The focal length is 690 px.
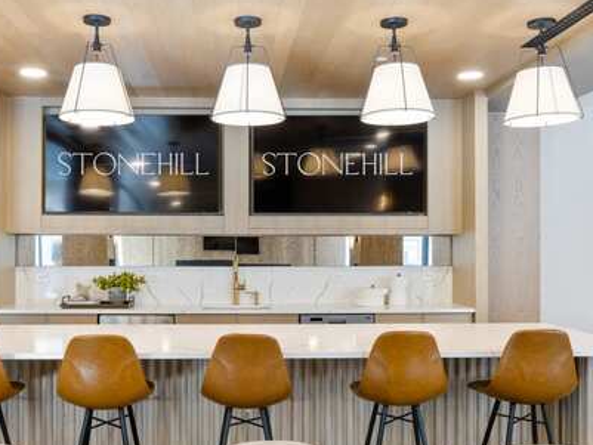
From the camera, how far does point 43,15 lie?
3.55 m

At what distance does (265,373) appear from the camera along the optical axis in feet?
9.96

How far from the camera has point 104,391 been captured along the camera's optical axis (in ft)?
9.66

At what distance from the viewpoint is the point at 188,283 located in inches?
224

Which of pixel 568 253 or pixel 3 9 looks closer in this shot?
pixel 3 9

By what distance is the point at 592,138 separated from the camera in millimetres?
6773

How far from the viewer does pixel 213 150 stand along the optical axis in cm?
559

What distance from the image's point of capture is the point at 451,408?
150 inches

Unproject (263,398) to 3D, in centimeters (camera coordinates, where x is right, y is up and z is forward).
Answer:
(-14, -78, 304)

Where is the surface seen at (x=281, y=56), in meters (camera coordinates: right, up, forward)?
(-0.10, 1.04, 4.40)

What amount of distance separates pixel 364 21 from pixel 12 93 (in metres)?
2.97

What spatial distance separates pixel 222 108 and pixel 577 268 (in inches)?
179

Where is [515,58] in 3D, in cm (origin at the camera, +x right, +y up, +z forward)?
(139, 104, 457)

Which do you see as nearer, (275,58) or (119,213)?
(275,58)

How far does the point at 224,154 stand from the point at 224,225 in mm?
572

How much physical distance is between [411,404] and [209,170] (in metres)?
3.00

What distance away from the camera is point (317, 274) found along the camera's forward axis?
5822 millimetres

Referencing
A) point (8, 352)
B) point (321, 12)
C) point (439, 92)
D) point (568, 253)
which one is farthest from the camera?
point (568, 253)

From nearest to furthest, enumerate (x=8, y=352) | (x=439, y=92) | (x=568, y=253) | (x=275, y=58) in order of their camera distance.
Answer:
1. (x=8, y=352)
2. (x=275, y=58)
3. (x=439, y=92)
4. (x=568, y=253)

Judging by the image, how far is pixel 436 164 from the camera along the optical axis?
5.72m

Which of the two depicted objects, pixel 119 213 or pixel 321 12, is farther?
pixel 119 213

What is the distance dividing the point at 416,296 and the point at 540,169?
161 cm

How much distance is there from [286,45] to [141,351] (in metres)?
2.05
